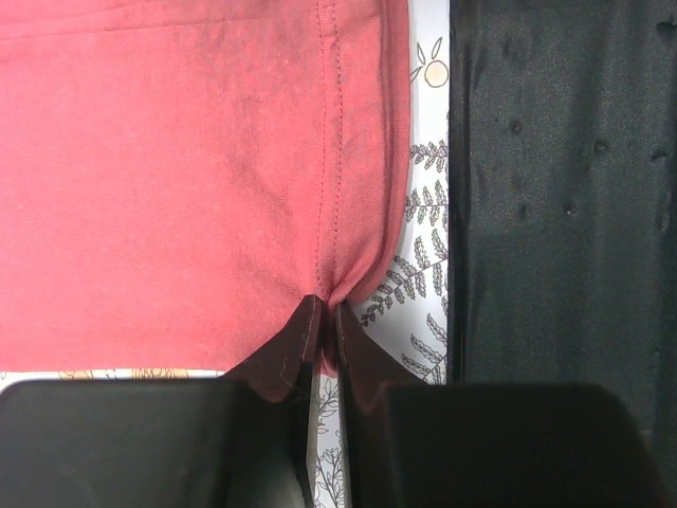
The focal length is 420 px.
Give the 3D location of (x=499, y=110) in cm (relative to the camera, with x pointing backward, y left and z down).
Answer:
(-13.6, -5.6, -4.9)

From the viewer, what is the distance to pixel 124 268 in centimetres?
16.4

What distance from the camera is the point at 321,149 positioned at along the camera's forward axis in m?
0.144

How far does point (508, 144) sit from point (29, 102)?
0.181 metres

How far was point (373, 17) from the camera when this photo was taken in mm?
134

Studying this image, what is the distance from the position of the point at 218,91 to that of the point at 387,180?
6.9 cm

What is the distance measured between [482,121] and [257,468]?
4.99 inches

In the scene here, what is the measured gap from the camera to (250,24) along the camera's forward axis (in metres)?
0.143

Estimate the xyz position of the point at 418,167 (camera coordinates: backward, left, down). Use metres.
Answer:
(-0.143, -0.030, -0.031)

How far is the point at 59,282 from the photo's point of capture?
0.169 meters

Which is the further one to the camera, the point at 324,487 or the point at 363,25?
the point at 324,487

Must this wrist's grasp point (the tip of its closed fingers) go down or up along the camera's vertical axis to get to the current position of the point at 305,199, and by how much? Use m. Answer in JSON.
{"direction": "up", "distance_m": 0.039}

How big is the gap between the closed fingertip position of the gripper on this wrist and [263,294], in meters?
0.025

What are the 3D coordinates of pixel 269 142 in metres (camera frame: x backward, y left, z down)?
(-0.149, 0.022, -0.041)

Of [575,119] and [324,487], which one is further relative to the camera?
[324,487]

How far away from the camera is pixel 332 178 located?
142mm

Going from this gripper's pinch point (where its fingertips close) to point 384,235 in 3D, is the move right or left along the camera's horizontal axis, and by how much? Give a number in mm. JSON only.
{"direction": "right", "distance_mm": 20}

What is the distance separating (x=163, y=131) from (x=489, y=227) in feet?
0.404

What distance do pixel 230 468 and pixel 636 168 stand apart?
5.87 inches

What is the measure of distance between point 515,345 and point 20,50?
217 millimetres

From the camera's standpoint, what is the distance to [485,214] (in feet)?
0.465

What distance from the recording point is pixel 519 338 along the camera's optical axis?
0.145 metres

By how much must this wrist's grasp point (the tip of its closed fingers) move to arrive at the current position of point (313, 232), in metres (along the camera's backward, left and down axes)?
(0.003, 0.004, -0.027)

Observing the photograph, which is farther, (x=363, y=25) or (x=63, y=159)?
(x=63, y=159)

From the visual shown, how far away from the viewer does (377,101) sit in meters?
0.137
